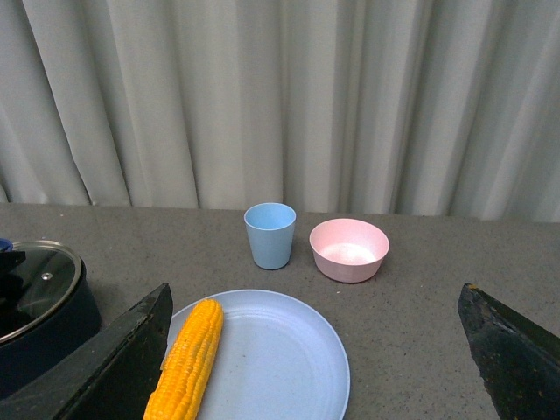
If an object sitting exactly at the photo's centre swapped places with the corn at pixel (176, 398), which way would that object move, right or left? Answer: Left.
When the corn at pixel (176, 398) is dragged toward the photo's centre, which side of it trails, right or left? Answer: Left.
